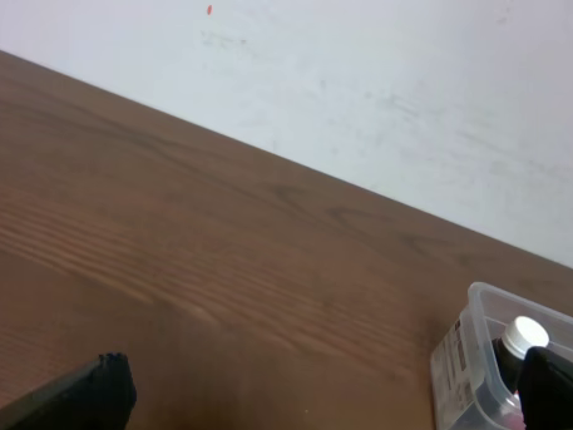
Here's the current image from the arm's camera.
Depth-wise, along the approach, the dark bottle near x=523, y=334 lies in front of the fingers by 0.175 m.
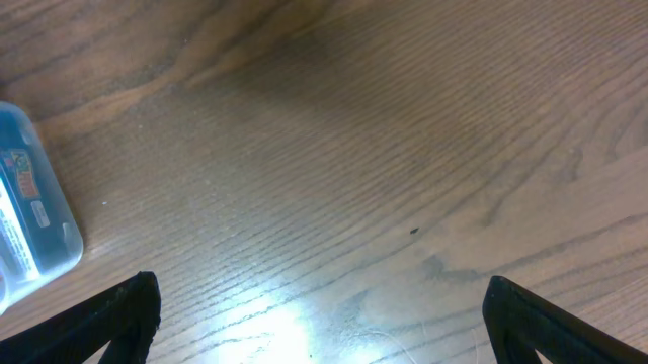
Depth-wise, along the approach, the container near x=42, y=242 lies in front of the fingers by 0.082 m.
